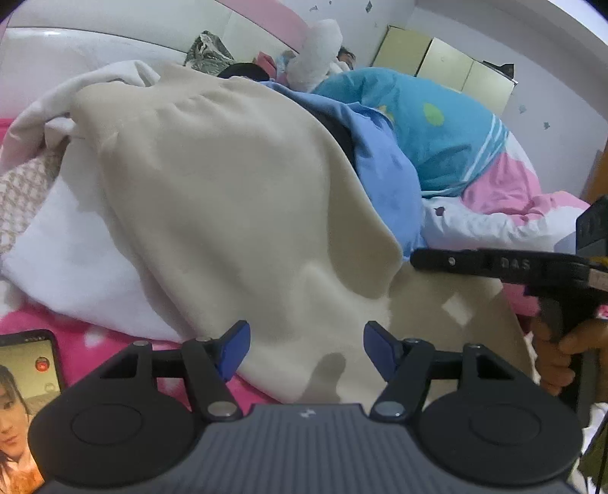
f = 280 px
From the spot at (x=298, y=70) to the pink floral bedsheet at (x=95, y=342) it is 100.4 cm.
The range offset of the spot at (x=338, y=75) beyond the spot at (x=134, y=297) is 35.6 cm.
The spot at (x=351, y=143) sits 22.6 cm from the camera.
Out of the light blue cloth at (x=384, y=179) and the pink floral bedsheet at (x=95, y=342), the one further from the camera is the light blue cloth.
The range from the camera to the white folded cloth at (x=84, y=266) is 12.5 cm.
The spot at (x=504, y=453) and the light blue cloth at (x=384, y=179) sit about 22.7 cm from each other.
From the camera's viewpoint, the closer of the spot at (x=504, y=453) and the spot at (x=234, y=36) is the spot at (x=504, y=453).
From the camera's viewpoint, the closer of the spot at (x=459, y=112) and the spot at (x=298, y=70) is the spot at (x=459, y=112).
